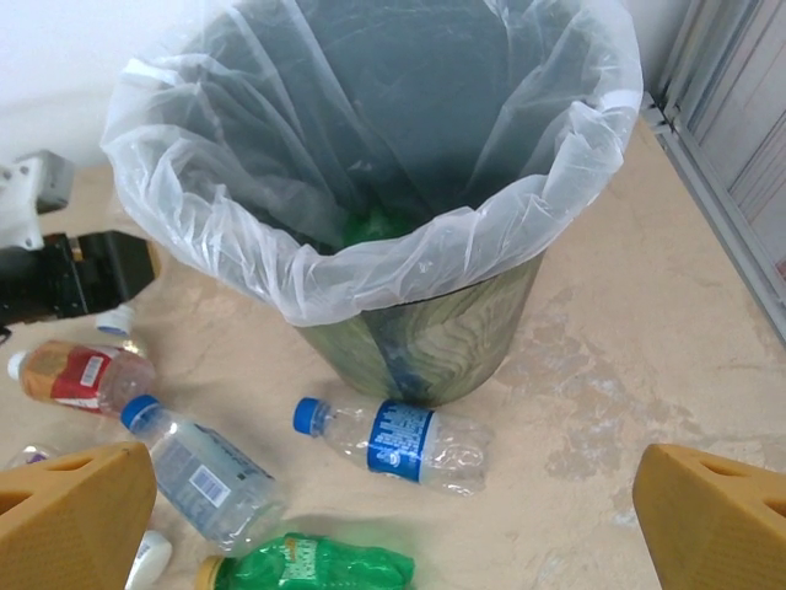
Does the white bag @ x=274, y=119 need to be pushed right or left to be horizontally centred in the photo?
Right.
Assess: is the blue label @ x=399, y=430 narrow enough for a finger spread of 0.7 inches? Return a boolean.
False
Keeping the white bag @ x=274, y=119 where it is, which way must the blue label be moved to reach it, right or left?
Left.
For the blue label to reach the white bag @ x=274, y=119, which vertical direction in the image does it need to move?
Up.
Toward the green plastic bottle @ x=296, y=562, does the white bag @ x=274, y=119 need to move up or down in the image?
Down.
